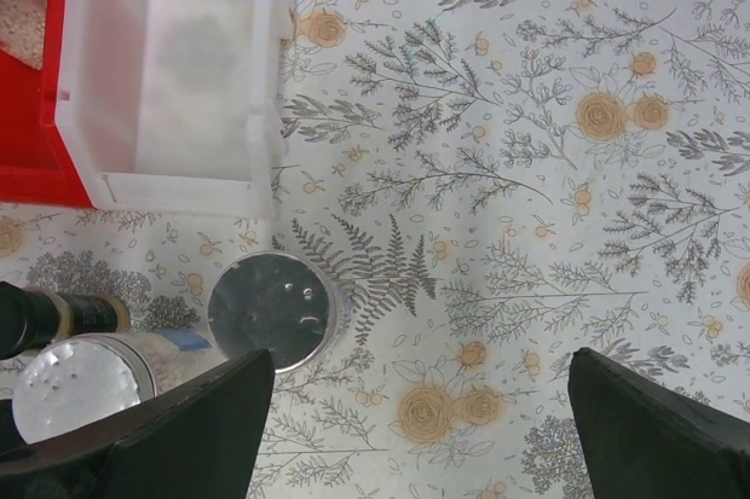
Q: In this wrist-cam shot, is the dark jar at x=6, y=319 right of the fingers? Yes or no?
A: No.
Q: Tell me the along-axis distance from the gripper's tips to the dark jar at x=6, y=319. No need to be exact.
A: Around 8 centimeters forward.
